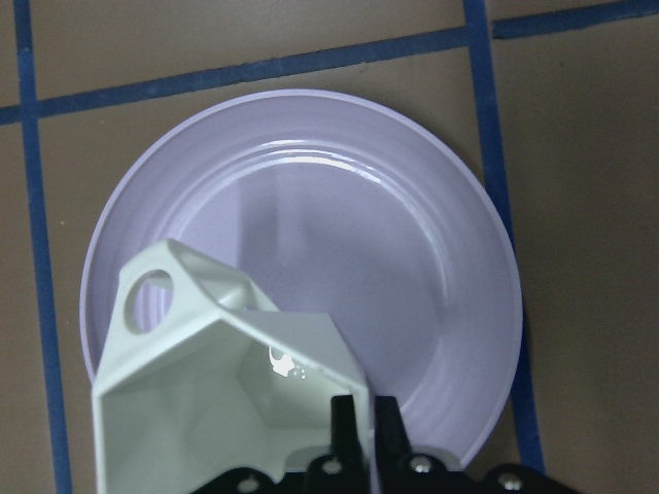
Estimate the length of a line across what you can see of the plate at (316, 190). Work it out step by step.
Actual span ≈ 19.1 cm
Edges: (103, 210), (520, 306)
Span in the image = sqrt((520 - 103)^2 + (306 - 210)^2) = 428 px
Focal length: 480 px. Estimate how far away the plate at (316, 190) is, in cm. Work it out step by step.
Depth = focal length * actual span / span in the image = 480 * 19.1 / 428 = 21.4 cm
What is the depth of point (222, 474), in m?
0.108
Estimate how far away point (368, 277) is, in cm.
22.6
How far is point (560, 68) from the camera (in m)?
0.220
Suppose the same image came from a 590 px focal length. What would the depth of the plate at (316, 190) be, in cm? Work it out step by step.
Depth = focal length * actual span / span in the image = 590 * 19.1 / 428 = 26.3 cm
